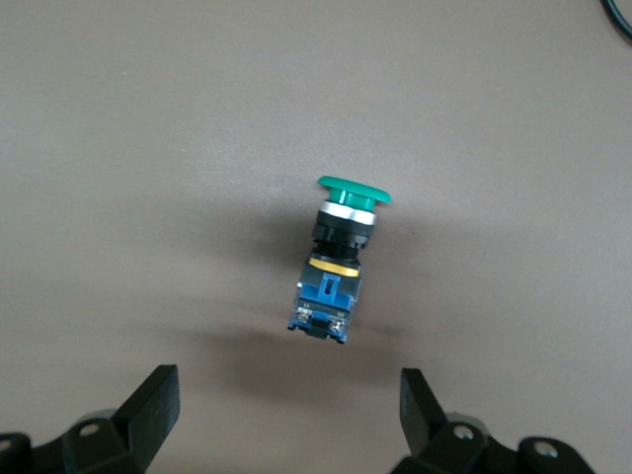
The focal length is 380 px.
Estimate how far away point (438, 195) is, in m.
0.211
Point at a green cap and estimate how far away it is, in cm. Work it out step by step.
Location: (354, 195)
Edges: (349, 207), (356, 183)
Span in the image = √((356 − 349)² + (207 − 183)²) = 25 px
Real span ≈ 1.2 cm
Distance = focal length × real span / span in the image = 380 × 1.2 / 25 = 18.2 cm
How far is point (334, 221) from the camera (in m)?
0.183
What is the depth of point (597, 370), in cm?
21.6
